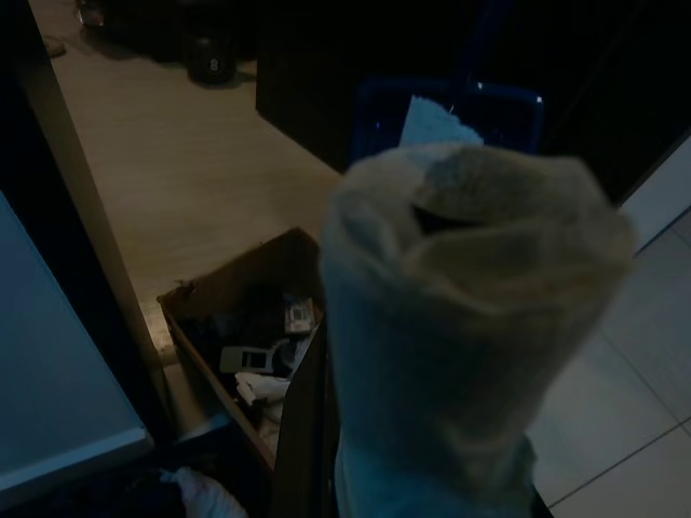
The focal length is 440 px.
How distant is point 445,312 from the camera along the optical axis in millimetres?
48

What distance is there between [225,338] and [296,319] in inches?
4.92

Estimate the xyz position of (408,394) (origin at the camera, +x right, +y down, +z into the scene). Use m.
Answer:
(0.007, 0.017, 0.053)

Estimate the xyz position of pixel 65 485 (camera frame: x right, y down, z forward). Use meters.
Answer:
(-0.387, 0.315, 0.591)

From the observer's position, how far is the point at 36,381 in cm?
41.3

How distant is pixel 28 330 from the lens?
0.35 m

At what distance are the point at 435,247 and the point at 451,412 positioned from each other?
0.067ft

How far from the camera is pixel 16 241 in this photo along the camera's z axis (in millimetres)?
281

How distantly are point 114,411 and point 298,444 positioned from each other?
559 millimetres

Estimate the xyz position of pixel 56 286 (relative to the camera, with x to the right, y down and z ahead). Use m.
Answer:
(-0.221, 0.024, 0.328)

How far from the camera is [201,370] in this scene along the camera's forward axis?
1.982ft

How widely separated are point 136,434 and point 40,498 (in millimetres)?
153

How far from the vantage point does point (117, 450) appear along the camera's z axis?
1.922ft

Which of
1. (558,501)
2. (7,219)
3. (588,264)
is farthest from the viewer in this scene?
(558,501)

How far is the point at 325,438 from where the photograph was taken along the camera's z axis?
6.6cm

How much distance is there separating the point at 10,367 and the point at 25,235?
0.17 metres

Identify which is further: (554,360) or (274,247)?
(274,247)

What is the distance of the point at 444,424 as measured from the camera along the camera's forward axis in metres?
0.05

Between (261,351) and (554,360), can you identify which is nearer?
(554,360)

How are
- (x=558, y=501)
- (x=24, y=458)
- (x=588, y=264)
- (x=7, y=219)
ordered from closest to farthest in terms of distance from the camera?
(x=588, y=264) < (x=7, y=219) < (x=24, y=458) < (x=558, y=501)

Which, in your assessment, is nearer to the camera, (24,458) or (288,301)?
(24,458)

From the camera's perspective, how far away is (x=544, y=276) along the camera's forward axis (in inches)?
1.95

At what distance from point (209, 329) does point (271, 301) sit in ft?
0.37
